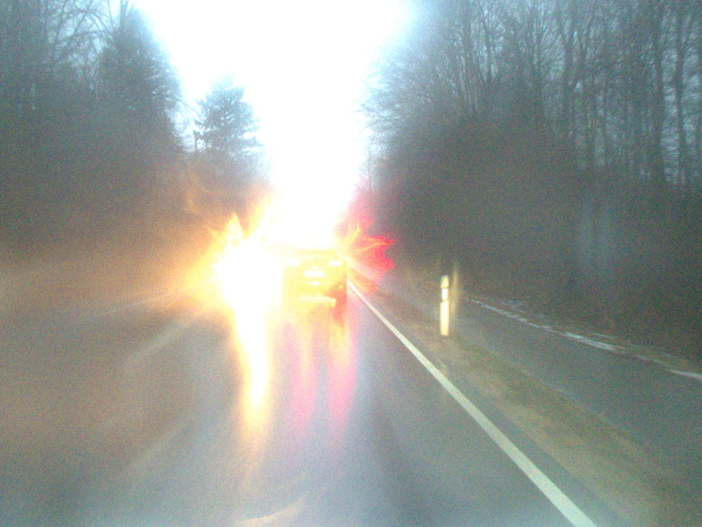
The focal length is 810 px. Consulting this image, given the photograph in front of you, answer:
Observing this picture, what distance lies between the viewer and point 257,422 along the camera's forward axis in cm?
731

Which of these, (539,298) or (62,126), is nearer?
(539,298)

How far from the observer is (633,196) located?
82.6 feet

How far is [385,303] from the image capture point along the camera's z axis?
2099 centimetres

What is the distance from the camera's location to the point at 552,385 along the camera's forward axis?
992 cm

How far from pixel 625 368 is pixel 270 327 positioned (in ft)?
35.7

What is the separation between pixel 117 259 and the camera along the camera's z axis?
54.1 m

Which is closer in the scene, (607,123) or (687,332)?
(687,332)

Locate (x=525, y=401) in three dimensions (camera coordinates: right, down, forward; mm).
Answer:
(1858, 1398, 8745)

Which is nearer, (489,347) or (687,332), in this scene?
(489,347)

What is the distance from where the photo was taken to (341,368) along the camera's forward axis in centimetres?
2083

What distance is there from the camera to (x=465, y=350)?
1273 cm

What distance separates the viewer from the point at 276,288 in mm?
20860

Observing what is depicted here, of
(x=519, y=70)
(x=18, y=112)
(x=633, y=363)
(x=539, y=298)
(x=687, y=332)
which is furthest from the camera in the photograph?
(x=18, y=112)

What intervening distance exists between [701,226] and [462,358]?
1037cm

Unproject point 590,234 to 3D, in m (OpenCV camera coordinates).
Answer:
(9.45, -1.11, 32.31)

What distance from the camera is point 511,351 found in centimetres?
1310

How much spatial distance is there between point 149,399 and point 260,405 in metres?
1.30

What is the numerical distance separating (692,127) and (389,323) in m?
9.41

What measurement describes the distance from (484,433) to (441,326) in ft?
26.2

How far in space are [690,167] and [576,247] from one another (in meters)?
8.95

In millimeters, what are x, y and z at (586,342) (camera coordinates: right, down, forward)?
(4445, 1415, 15508)

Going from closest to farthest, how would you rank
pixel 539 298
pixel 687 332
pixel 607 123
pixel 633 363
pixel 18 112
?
pixel 633 363, pixel 687 332, pixel 607 123, pixel 539 298, pixel 18 112
